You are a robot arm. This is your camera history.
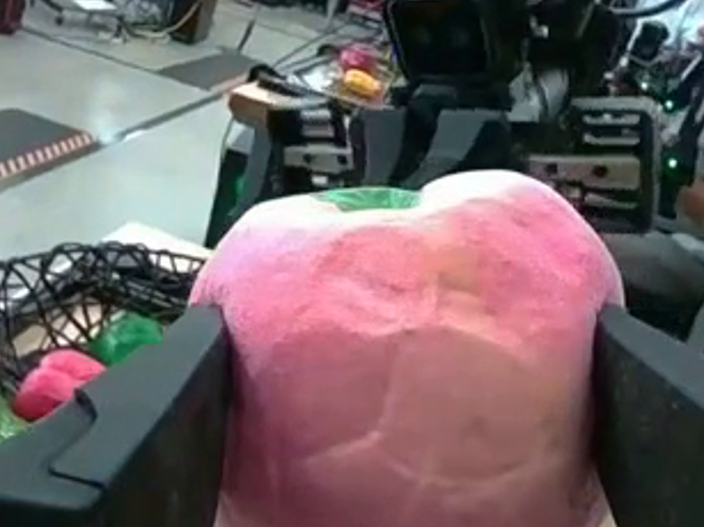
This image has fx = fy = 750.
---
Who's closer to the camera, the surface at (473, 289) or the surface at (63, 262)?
The surface at (473, 289)
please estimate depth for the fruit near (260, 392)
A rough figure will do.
10cm
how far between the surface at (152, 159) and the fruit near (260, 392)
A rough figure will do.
358cm
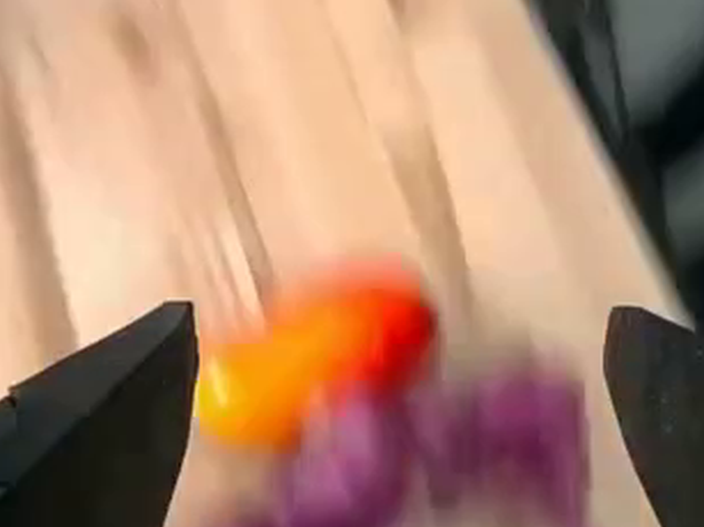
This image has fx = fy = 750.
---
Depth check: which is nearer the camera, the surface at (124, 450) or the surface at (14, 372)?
The surface at (124, 450)
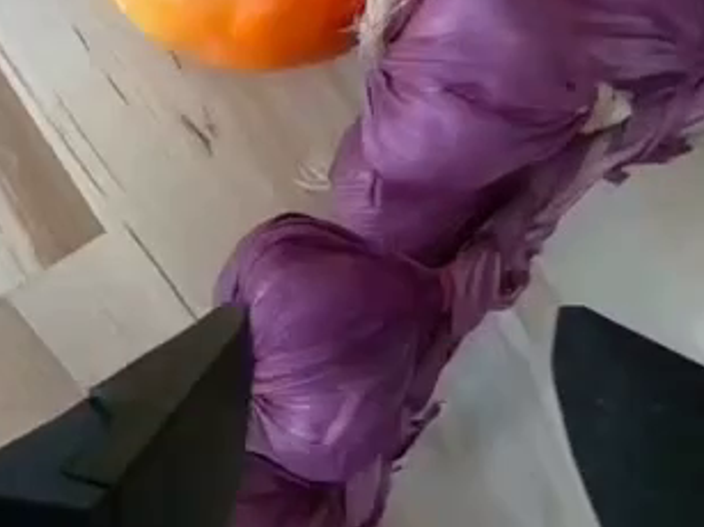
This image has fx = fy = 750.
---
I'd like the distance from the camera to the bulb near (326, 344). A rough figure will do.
13cm
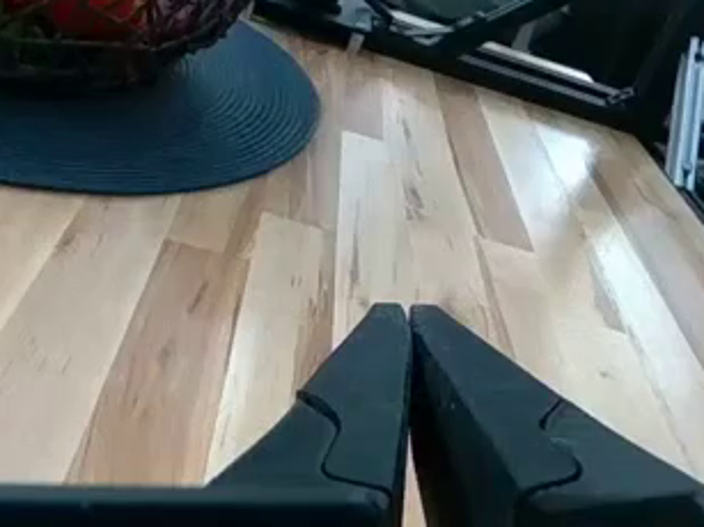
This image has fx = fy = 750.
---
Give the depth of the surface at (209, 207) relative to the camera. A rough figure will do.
40cm
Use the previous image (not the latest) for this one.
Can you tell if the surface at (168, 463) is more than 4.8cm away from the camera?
Yep
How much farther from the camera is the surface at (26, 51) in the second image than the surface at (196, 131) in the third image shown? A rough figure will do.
19cm
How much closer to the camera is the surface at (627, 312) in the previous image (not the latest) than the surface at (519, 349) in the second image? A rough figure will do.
19cm
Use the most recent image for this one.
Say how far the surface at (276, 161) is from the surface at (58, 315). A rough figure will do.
20cm
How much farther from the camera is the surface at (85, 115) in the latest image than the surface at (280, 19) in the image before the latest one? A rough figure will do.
27cm
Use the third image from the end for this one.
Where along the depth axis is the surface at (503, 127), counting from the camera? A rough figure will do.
46cm
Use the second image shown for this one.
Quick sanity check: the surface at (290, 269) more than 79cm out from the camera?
Nope
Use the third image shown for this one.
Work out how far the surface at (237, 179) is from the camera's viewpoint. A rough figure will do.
21cm
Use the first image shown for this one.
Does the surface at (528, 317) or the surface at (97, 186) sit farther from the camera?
The surface at (97, 186)
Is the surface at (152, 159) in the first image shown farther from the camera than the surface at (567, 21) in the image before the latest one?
Yep
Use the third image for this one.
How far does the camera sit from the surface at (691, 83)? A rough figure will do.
15cm
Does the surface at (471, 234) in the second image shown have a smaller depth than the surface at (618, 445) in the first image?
Nope
